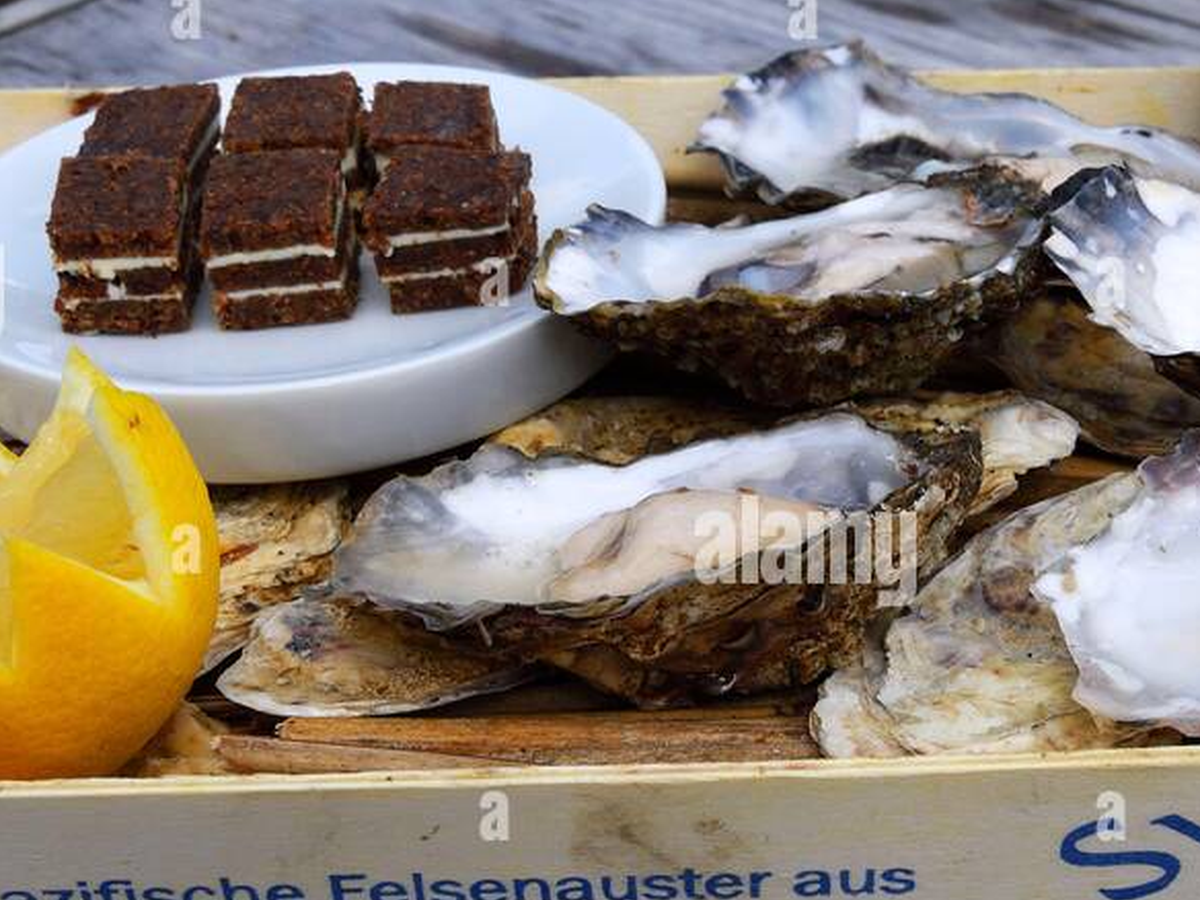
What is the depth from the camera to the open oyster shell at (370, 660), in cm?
30.5
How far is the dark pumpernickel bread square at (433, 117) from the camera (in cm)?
37.0
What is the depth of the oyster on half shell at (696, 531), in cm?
30.3
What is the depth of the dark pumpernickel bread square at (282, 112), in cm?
37.1
